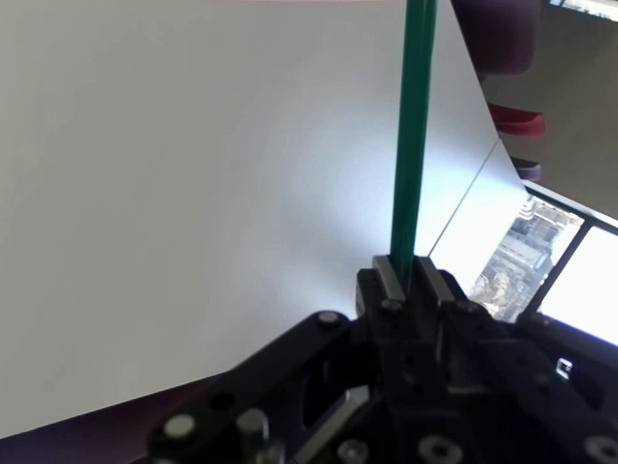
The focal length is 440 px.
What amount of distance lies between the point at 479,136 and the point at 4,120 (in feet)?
4.035

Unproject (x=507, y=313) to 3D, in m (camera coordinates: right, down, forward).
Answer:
(1.546, 0.634, 3.405)

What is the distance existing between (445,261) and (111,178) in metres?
1.655

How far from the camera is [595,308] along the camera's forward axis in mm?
3108

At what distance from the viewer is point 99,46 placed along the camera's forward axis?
0.348 metres

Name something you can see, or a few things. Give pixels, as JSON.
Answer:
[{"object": "green bar", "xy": [412, 142]}]

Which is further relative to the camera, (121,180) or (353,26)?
(353,26)

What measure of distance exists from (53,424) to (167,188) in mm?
324

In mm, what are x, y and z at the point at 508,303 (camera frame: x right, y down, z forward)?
(1558, 560, 3408)

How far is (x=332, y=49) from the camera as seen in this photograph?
0.574 metres

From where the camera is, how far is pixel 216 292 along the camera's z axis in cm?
65.3

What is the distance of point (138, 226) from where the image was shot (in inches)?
18.58

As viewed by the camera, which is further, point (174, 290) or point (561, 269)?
point (561, 269)

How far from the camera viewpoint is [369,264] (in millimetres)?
1121

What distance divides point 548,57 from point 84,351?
12.188ft

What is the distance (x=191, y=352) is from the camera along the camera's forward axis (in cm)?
68.1

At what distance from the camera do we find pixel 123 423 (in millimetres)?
648

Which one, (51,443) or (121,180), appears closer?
(121,180)
